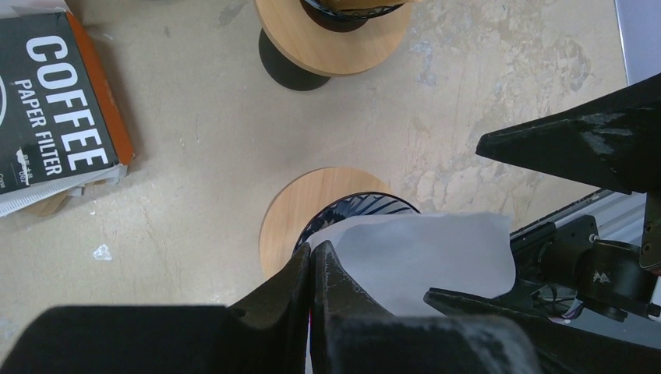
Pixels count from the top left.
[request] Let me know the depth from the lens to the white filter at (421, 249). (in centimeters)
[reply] Close to 16.2 cm.
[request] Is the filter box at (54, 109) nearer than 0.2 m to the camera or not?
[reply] No.
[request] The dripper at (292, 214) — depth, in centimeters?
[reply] Looks like 24.5 cm.
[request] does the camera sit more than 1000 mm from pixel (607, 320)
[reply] No.
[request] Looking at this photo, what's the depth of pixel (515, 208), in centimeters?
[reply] 48.5 cm or so.
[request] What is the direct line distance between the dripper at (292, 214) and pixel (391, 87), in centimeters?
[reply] About 24.3 cm apart.
